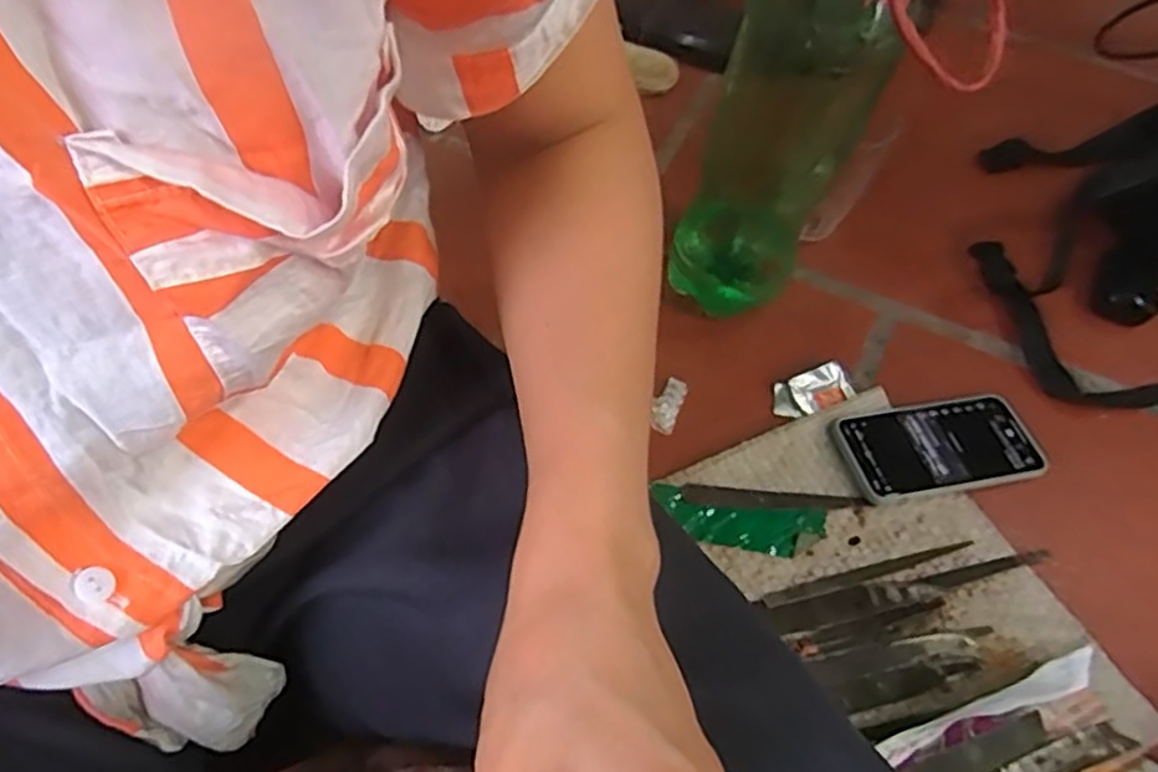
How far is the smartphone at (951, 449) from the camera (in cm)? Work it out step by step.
Edges: (843, 463), (1032, 435)
Real size across the view ≈ 15.3 cm
Size in the image = √((1032 − 843)² + (463 − 435)²) = 191 px
Focal length ≈ 760 px
Depth = focal length × real size / size in the image = 760 × 15.3 / 191 = 60.9 cm
